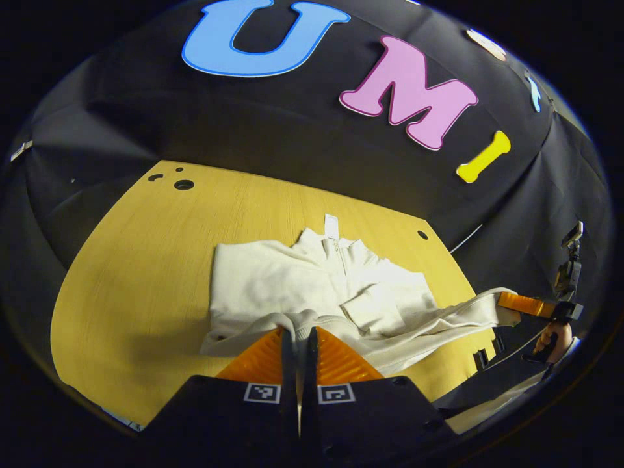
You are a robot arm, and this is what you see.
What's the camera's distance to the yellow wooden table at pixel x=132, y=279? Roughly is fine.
roughly 24cm
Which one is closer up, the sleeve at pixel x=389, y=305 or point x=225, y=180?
the sleeve at pixel x=389, y=305
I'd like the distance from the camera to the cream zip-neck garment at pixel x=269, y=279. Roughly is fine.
roughly 34cm
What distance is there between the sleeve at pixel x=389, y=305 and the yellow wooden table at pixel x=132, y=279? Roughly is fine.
roughly 48cm
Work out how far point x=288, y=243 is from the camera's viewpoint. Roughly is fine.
roughly 45cm
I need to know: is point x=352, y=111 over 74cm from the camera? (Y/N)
N
